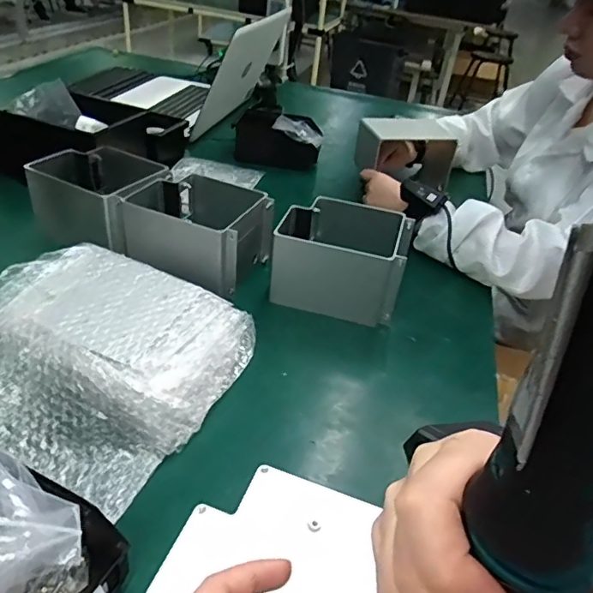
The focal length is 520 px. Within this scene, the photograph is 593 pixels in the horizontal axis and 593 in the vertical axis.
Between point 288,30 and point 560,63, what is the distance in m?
0.80

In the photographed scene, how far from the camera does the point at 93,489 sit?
1.436 feet

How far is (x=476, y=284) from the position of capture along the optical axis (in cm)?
75.7

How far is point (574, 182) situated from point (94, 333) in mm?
725

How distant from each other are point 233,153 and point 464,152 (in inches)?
18.47

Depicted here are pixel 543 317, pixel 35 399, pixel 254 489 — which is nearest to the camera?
pixel 254 489

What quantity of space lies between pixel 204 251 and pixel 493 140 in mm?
705

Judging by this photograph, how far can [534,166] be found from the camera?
0.88 metres

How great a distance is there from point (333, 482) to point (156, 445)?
0.16 metres

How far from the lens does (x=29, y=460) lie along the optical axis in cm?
45.3

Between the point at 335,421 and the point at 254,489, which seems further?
the point at 335,421

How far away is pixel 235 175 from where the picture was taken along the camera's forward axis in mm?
972

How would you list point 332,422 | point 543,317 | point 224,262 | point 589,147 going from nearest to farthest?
point 332,422, point 224,262, point 589,147, point 543,317

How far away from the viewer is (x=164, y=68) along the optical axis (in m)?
1.53

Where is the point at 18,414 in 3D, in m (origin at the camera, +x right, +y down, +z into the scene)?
(-0.247, 0.105, 0.461)

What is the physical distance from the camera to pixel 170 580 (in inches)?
11.43

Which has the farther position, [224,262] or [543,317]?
[543,317]

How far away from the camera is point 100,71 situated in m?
1.44

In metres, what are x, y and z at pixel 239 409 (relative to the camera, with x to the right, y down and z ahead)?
(-0.057, 0.114, 0.523)

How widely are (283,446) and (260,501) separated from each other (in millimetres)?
168

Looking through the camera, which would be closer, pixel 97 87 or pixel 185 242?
pixel 185 242

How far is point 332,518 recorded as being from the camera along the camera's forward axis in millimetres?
329

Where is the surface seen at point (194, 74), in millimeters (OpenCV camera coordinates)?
(-289, -633, 1477)
